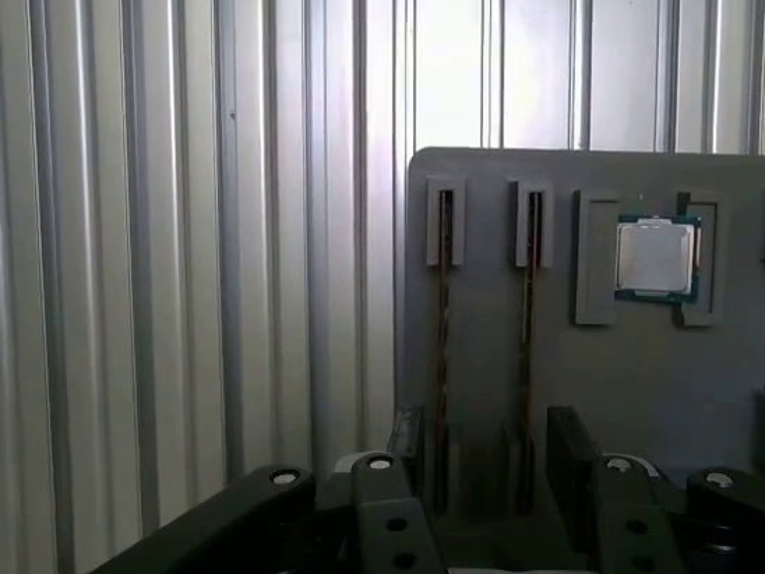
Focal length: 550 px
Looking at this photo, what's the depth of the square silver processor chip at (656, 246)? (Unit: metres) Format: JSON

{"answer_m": 0.235}

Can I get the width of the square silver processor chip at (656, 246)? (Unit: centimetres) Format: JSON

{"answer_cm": 3.2}

